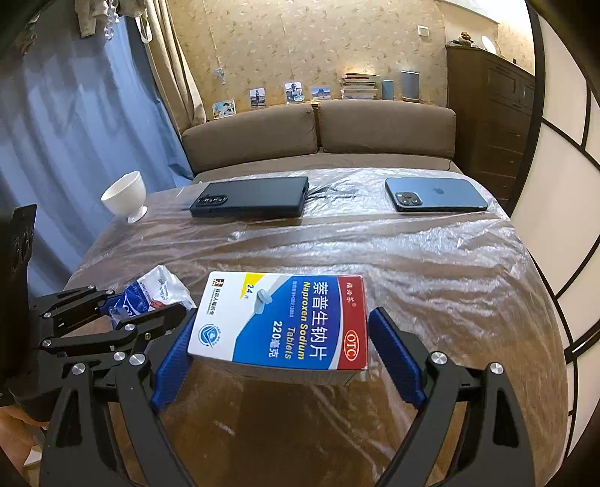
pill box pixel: [279, 321]
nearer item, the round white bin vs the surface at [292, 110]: Not in frame
